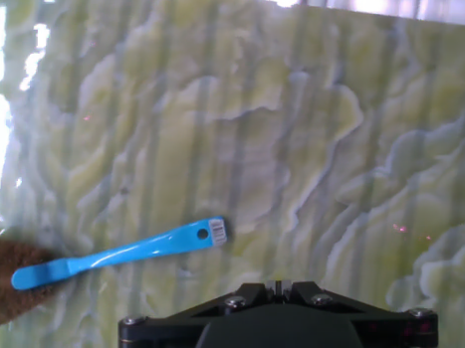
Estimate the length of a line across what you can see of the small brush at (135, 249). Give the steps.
True size ≈ 18.2 cm
Endpoints: (12, 278), (224, 229)
Apparent size = √((224 - 12)² + (278 - 229)²) = 218 px
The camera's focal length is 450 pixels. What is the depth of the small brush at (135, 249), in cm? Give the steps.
Distance from the camera = focal length × true size / apparent size = 450 × 18.2 / 218 = 37.6 cm
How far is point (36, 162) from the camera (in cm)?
42.1
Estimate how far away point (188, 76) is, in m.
0.409
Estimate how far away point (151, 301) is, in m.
0.422
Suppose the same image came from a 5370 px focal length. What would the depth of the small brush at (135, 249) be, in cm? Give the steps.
Distance from the camera = focal length × true size / apparent size = 5370 × 18.2 / 218 = 448.3 cm
